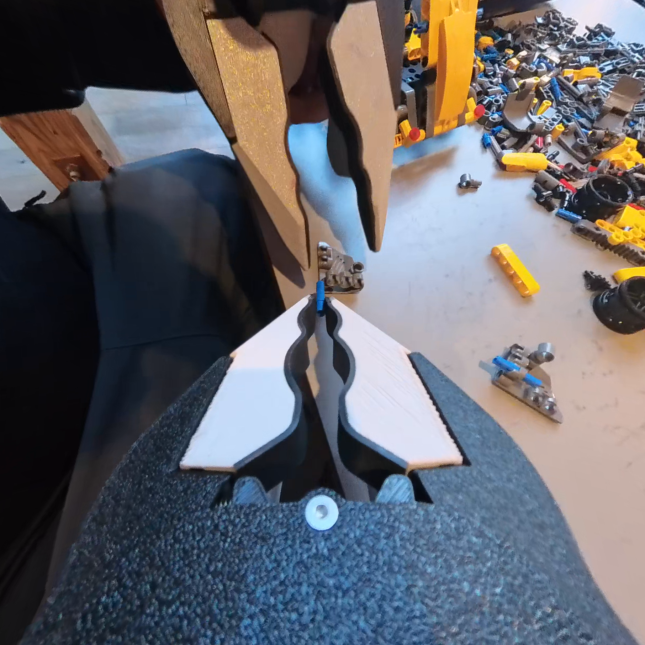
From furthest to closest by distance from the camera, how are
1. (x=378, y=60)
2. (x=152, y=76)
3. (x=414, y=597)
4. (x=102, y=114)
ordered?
(x=102, y=114) > (x=152, y=76) > (x=378, y=60) > (x=414, y=597)

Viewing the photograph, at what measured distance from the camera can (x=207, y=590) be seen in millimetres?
41

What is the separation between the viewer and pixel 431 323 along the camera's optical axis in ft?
0.567

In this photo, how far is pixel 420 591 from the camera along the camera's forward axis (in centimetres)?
4.1

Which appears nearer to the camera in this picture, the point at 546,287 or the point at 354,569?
the point at 354,569

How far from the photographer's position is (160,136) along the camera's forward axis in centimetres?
124.1

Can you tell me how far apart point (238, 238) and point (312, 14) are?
188mm

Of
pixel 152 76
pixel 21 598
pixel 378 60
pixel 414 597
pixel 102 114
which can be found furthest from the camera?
pixel 102 114

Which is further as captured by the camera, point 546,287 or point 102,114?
point 102,114

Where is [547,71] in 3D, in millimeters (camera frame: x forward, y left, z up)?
(306, -236, 262)

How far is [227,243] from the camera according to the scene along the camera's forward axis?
0.947ft

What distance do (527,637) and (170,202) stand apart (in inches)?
13.78

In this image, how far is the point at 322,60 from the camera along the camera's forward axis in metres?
0.130

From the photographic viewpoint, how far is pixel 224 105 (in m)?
0.119

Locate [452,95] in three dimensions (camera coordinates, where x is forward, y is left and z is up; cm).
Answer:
(20.1, -8.9, 15.6)

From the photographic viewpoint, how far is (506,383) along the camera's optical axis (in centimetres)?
15.4

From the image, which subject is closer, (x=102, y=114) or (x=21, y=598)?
(x=21, y=598)

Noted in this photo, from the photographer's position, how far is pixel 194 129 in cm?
127.5

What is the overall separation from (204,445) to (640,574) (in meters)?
0.198

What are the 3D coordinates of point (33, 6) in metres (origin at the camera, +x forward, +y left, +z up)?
(0.181, 0.176, 0.192)

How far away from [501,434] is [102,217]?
1.175ft

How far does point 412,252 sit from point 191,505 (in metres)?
0.184

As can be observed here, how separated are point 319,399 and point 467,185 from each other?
19.7cm
